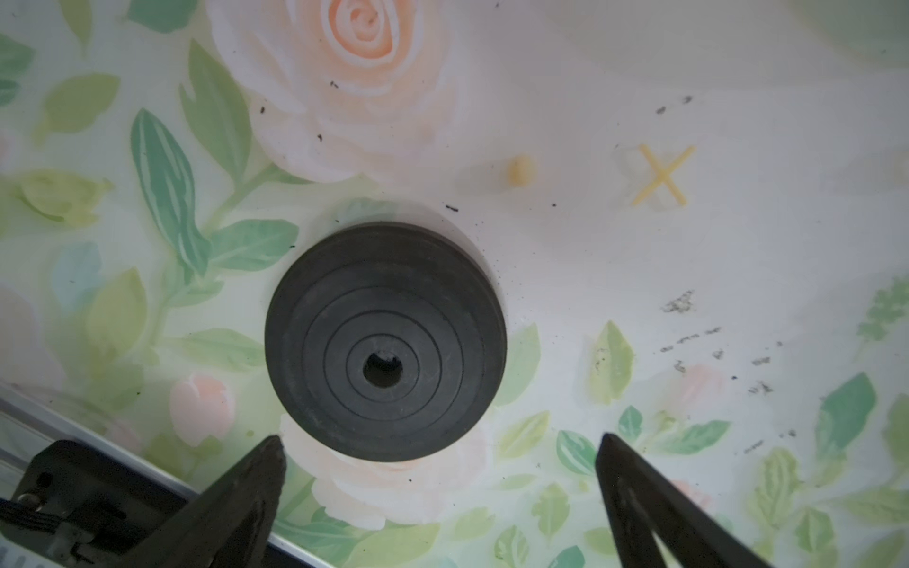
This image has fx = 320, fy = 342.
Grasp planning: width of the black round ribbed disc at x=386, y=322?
10.6 centimeters

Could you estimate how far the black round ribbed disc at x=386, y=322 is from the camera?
13.6 centimeters

